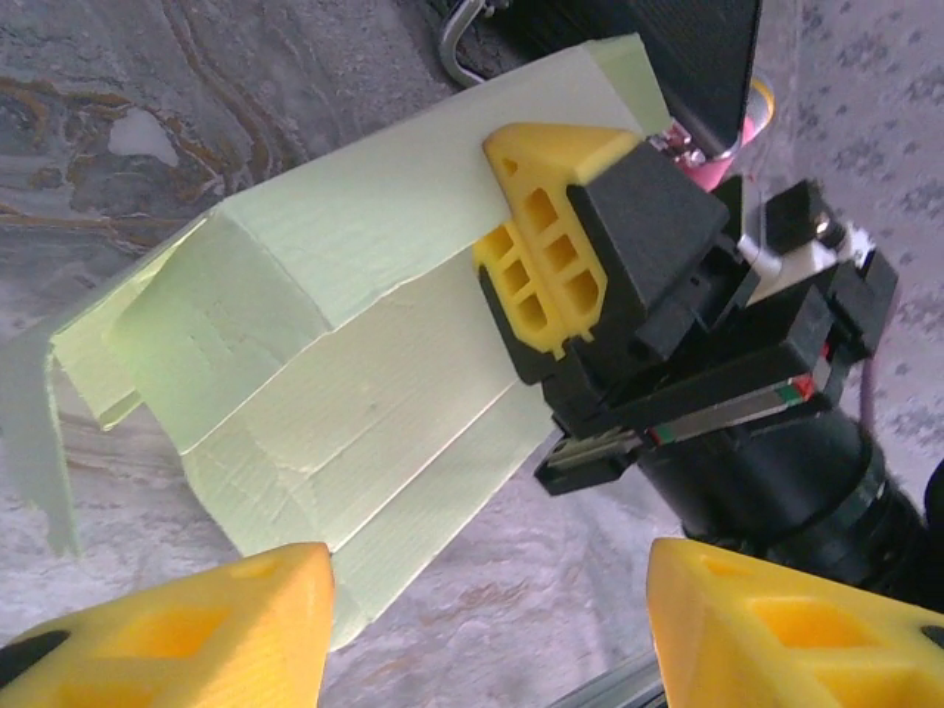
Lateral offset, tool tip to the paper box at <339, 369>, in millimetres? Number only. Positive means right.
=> -64
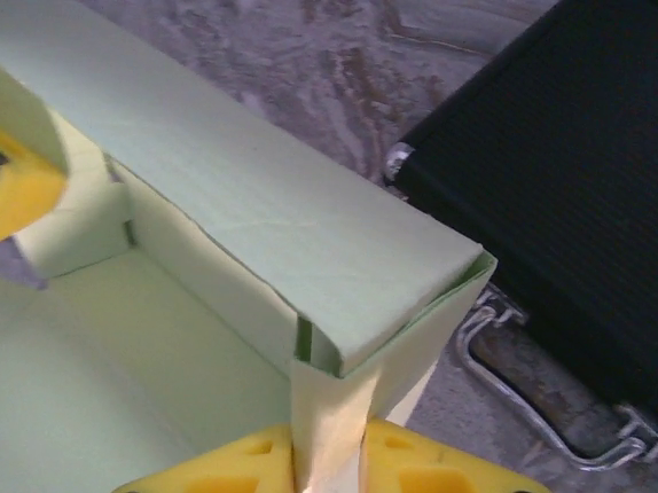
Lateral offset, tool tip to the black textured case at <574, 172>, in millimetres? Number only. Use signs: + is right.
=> 133
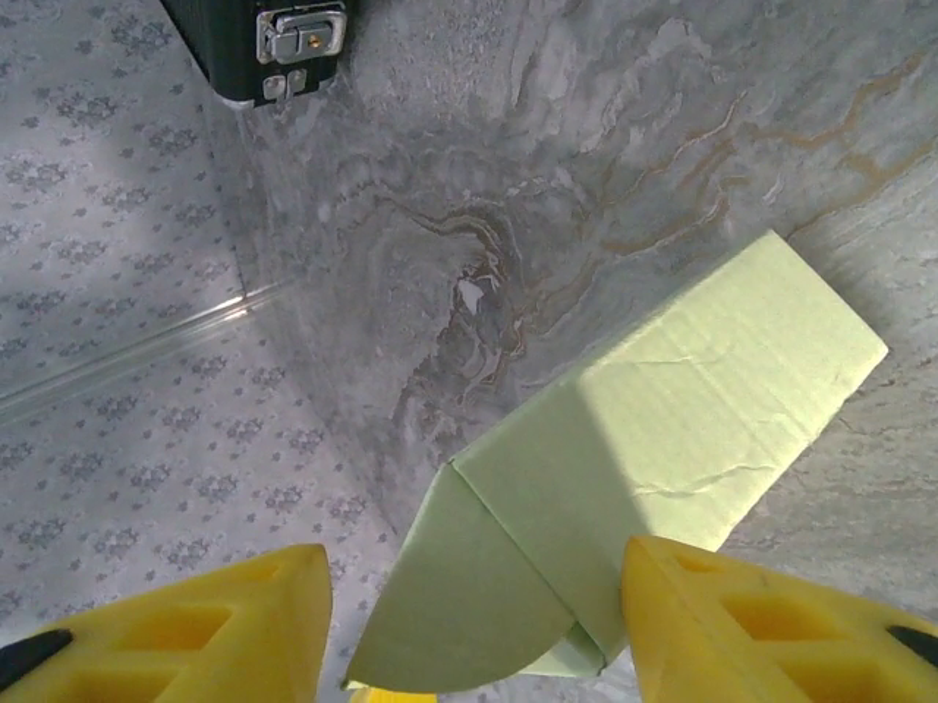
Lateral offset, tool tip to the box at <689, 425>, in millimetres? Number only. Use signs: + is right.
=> 41
